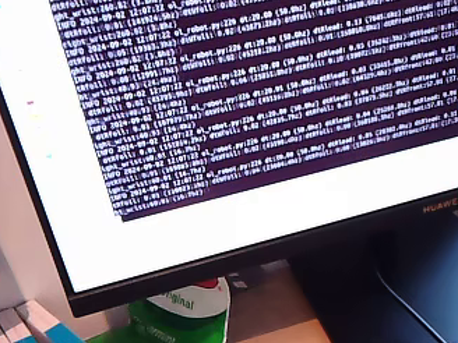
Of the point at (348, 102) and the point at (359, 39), the point at (348, 102) is lower.
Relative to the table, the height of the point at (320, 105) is 21.4 cm.
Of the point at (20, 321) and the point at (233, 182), the point at (233, 182) is higher.
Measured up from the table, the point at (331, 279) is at 0.0 cm.
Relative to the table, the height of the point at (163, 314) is 1.6 cm.
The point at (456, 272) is 0.0 cm above the table.
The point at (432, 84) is 21.1 cm above the table.
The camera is 37.5 cm above the table.
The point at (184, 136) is 21.3 cm above the table.
